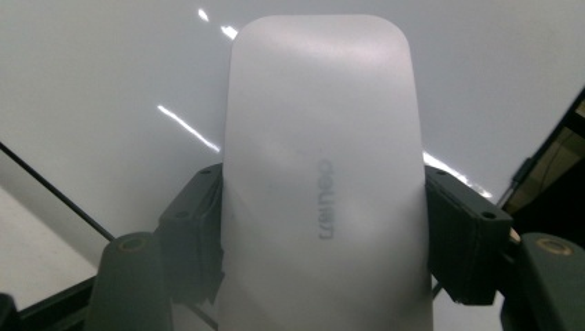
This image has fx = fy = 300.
<question>More than 0.1 metres between the camera and the white eraser at 320,171?</question>
<answer>nope</answer>
<question>Figure out whether the surface at 155,277 or the surface at 124,199 is nearer the camera.</question>
<answer>the surface at 155,277</answer>
<question>Depth check: which is nearer the camera, the surface at 490,210 or the surface at 58,137?</question>
<answer>the surface at 490,210</answer>
